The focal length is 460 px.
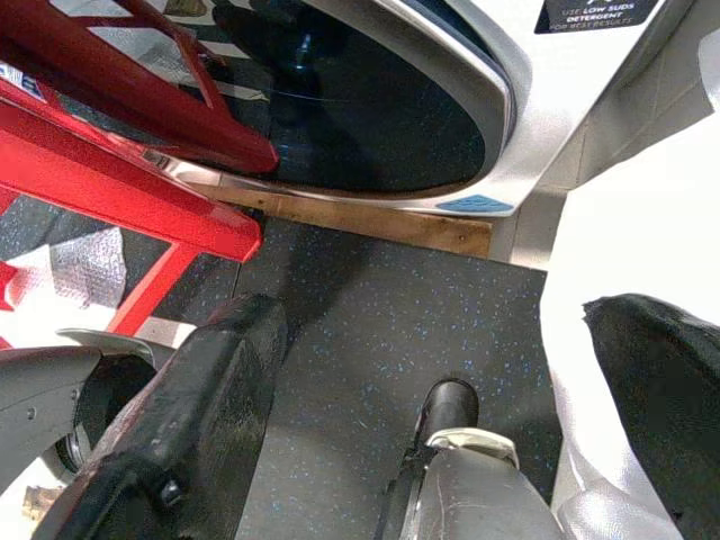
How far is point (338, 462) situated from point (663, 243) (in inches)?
20.71

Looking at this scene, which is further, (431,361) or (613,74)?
(431,361)

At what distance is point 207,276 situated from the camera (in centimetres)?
68.9

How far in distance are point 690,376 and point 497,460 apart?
0.717ft

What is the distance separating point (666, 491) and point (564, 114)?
27.7 centimetres

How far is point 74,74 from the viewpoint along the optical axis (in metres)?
0.40

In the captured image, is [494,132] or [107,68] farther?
[107,68]

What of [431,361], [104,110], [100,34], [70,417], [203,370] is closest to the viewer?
[203,370]

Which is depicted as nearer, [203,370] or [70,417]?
[203,370]

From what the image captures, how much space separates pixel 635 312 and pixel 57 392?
311 mm

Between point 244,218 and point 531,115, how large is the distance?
0.45 m

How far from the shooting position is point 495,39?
22.2 centimetres

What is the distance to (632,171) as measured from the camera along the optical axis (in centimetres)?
25.5

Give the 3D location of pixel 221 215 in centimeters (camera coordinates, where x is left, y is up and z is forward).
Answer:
(18.9, 6.7, 60.7)

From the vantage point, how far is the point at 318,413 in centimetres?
63.6

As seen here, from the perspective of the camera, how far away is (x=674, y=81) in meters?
0.47

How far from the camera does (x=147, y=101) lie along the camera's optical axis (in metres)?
0.45

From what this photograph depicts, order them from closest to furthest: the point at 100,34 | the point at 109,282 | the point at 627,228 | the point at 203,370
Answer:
the point at 203,370
the point at 627,228
the point at 100,34
the point at 109,282

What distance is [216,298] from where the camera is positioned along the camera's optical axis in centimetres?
68.6

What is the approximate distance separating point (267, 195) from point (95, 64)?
14.46 inches

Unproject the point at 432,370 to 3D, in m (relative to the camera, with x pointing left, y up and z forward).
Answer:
(-0.095, -0.142, 0.615)

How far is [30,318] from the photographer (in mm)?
746

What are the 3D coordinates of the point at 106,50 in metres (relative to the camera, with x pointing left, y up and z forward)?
(0.226, 0.191, 0.399)
